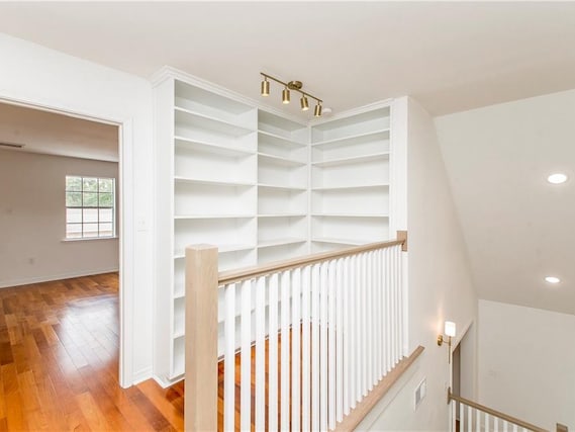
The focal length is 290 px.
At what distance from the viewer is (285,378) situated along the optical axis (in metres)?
1.50

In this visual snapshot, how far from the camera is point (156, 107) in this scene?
7.72ft

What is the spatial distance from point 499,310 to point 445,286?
226cm

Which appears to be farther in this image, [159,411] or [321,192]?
[321,192]

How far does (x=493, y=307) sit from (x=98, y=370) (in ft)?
19.0

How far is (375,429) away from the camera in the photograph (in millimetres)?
2226

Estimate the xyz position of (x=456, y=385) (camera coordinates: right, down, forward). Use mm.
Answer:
(2912, 2941, 5147)

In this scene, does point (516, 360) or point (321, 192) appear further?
point (516, 360)

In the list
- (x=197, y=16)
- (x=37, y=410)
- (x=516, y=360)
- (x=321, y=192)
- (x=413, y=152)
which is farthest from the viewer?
(x=516, y=360)

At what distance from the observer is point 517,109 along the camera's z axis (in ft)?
9.55

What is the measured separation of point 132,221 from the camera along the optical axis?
7.41 ft

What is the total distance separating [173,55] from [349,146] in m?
2.29

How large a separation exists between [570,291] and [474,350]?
5.41 feet

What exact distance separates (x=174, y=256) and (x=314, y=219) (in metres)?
2.04

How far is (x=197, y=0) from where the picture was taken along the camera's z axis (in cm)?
149

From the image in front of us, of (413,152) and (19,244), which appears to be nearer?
(413,152)

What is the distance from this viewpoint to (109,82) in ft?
6.99

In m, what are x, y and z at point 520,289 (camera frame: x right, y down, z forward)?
(3.53, 1.12, 4.56)

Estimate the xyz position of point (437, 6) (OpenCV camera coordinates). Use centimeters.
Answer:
(79, -112, 158)

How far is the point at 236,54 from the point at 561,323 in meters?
5.83

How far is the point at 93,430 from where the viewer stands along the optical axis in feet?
5.89

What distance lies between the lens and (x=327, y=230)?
12.5ft

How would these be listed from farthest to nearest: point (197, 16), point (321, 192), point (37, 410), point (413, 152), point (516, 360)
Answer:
point (516, 360) → point (321, 192) → point (413, 152) → point (37, 410) → point (197, 16)
